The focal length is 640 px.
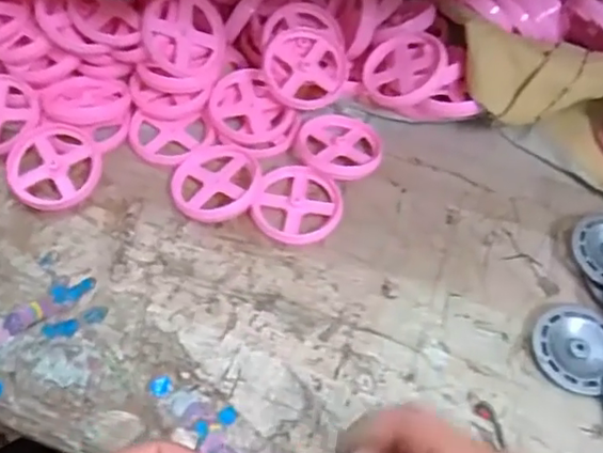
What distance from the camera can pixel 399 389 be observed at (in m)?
0.39

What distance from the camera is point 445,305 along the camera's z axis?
42.8 centimetres

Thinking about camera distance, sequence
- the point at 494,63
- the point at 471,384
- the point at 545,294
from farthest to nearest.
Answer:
the point at 494,63
the point at 545,294
the point at 471,384

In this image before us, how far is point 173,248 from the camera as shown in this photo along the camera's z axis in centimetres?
44.3

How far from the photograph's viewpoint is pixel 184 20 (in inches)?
19.42

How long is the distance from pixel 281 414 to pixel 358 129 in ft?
0.78

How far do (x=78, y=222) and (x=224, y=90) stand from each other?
0.15 metres

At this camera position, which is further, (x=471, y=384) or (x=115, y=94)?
(x=115, y=94)

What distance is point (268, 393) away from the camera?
384mm

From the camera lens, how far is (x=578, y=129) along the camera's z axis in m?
0.52

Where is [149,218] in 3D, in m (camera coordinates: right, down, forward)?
(-0.109, -0.006, 0.459)

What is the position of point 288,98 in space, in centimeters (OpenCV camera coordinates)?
(-1.0, -9.9, 49.6)

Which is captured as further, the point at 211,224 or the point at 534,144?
the point at 534,144

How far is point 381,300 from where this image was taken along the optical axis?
1.398 feet

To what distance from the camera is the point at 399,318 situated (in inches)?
16.48

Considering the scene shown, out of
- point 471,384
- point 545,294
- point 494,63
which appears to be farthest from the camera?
point 494,63

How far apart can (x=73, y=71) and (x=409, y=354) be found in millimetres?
344

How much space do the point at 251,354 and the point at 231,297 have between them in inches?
1.72

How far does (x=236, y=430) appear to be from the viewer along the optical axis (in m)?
0.37

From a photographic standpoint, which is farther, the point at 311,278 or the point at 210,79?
the point at 210,79

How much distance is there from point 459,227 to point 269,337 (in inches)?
6.48

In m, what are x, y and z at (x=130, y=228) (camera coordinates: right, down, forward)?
(-0.121, 0.001, 0.452)

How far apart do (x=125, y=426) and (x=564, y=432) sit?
25.8cm
